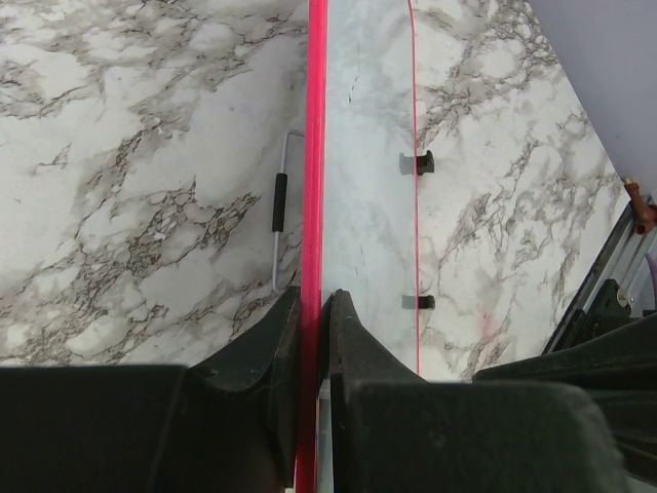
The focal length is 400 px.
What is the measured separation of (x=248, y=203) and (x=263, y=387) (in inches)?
11.73

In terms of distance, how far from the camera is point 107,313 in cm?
29.1

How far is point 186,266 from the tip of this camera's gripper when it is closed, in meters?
0.205

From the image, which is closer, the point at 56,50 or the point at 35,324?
the point at 35,324

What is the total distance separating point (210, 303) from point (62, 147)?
0.158 m

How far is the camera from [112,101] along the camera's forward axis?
309mm

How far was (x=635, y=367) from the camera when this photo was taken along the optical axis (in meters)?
0.126

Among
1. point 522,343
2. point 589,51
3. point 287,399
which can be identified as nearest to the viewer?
point 287,399

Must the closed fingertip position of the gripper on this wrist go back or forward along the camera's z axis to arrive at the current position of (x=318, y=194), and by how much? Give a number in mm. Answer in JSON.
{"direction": "back", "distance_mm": 19}

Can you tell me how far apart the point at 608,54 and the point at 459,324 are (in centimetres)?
49.7

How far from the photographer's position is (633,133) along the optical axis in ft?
2.145

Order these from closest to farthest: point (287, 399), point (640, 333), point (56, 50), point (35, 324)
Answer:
point (287, 399)
point (640, 333)
point (35, 324)
point (56, 50)

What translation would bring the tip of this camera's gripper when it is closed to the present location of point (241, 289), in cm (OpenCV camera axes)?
(-7.0, 1.3, 19.2)

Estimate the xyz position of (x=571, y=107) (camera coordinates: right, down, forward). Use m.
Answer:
(0.380, -0.228, 0.630)

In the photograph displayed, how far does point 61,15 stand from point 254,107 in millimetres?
155

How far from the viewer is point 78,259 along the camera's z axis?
28.6cm

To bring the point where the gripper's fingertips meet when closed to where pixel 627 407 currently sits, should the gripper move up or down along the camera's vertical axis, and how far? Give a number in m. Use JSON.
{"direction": "down", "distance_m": 0.030}

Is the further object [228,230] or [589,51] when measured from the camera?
[589,51]

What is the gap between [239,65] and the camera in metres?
0.364

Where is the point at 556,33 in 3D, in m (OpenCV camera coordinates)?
(0.357, -0.345, 0.629)

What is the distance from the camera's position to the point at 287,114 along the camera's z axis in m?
0.383

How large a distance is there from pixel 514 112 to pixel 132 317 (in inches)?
21.19

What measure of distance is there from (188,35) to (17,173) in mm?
177

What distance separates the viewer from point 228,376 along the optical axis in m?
0.073

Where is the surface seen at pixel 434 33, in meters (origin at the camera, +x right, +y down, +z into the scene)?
(0.129, -0.272, 0.498)

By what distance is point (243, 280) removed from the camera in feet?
1.124

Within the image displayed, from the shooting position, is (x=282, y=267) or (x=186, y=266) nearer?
(x=186, y=266)
